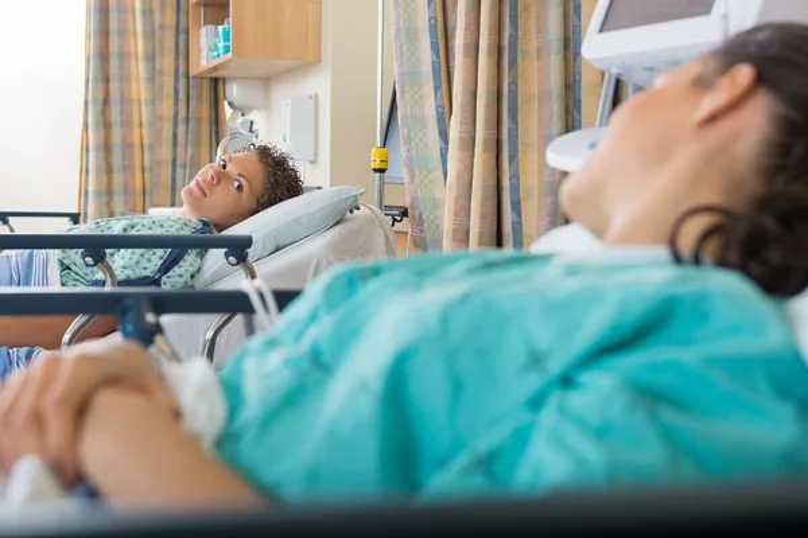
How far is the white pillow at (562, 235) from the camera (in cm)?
131.2
